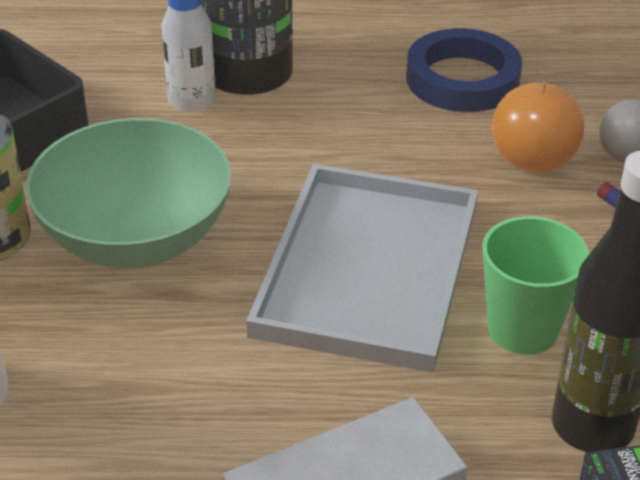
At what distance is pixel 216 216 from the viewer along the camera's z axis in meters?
1.000

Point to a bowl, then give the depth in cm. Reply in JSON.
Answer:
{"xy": [129, 191], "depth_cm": 108.7}

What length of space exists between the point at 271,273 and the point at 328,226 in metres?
0.089

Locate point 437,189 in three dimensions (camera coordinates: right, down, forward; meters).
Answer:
(0.100, -0.043, 1.078)

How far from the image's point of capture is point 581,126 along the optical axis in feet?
3.579

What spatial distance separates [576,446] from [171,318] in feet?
1.052

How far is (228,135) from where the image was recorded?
45.76 inches

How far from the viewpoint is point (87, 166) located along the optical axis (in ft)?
3.533

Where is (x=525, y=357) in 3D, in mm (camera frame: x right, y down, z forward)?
(154, 88, 954)

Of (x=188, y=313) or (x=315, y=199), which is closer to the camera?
(x=188, y=313)

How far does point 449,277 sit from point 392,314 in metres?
0.054

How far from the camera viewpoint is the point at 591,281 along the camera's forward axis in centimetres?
80.3

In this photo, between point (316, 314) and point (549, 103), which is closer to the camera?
point (316, 314)

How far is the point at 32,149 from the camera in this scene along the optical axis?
1.117 metres

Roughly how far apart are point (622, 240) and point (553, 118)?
0.312 metres

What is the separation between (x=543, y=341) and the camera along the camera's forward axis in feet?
3.106

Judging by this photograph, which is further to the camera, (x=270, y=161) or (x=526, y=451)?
(x=270, y=161)

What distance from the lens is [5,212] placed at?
1003 mm
